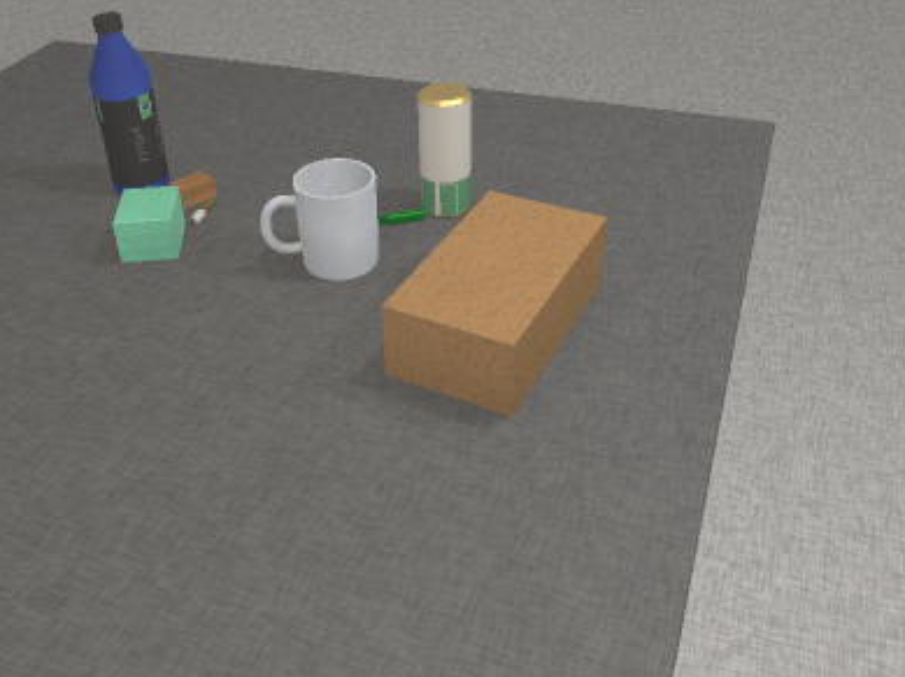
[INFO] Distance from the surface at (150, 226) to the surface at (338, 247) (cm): 19.6
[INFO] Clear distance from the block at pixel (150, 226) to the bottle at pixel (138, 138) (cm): 6.5
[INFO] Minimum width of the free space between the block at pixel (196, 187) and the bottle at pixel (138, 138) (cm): 2.5
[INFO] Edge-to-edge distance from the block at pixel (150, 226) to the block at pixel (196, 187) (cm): 3.3
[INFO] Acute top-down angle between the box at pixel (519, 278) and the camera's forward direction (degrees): 27
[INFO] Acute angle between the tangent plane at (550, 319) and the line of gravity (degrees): 1
